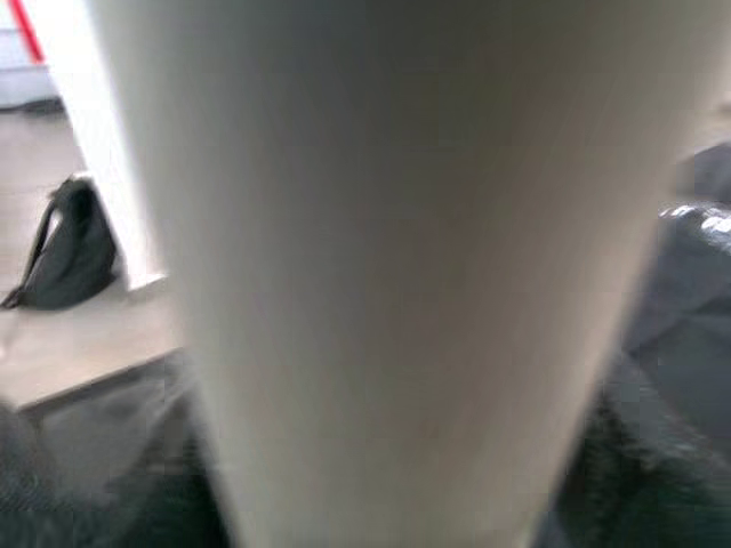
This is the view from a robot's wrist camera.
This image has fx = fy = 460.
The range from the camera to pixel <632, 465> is 2.4 inches.
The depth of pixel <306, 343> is 2.1 inches.
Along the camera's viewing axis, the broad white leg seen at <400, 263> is 1.9 inches out.
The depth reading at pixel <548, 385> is 2.4 inches.
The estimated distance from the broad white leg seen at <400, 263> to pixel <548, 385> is 1.1 inches.
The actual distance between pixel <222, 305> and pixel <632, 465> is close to 2.3 inches.
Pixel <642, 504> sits 2.4 inches from the camera.
